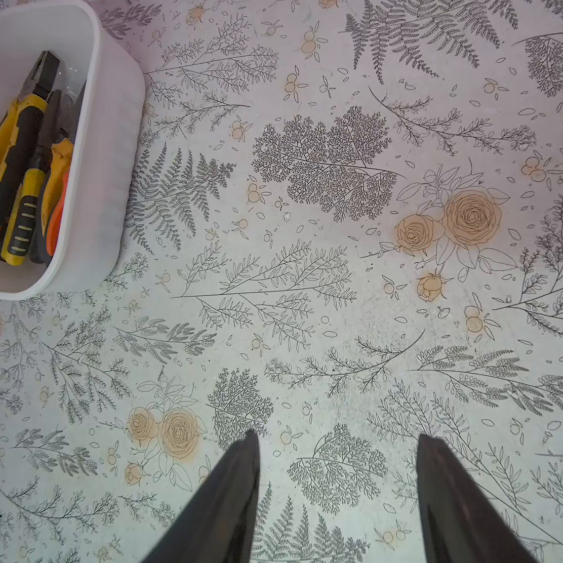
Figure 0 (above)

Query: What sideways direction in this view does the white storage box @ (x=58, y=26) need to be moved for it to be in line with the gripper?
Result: right
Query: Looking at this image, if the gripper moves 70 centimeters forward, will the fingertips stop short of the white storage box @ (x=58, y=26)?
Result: no
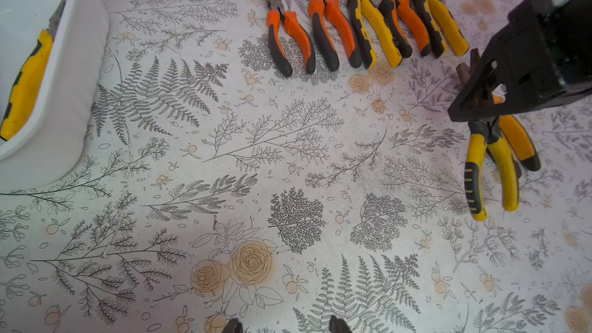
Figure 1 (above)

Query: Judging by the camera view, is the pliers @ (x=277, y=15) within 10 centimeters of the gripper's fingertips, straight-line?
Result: no
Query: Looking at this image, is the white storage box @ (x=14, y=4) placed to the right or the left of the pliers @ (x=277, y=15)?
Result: left
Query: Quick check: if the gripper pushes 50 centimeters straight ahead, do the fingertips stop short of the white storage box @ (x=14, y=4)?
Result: no
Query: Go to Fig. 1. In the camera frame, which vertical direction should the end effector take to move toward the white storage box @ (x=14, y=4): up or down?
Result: up
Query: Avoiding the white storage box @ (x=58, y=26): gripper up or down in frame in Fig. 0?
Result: down
